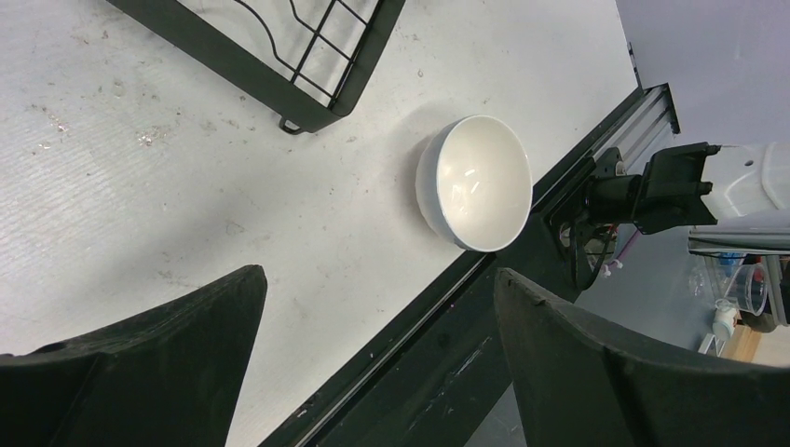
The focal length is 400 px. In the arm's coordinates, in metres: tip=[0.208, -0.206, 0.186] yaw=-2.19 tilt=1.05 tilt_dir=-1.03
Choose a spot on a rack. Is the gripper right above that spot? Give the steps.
Rack: pixel (286, 86)
Where the gripper would land: (247, 256)
Gap right in the image ≈ 0.000 m
Gap up in the image ≈ 0.103 m
Image right, in the arm's axes = (cos(yaw), sin(yaw)) = (cos(-2.19), sin(-2.19)) = (-0.580, -0.814)
Image up, in the arm's axes = (-sin(yaw), cos(yaw)) = (0.814, -0.580)
Move = gap right * image right + gap up * image up = 0.000 * (-0.580, -0.814) + 0.103 * (0.814, -0.580) = (0.084, -0.060) m
New position = tip + move = (0.208, -0.206) + (0.084, -0.060) = (0.292, -0.266) m
Distance to move = sqrt(0.084^2 + (-0.060)^2) = 0.103 m
Lined up (within 0.02 m)? 0.103 >= 0.02, so no
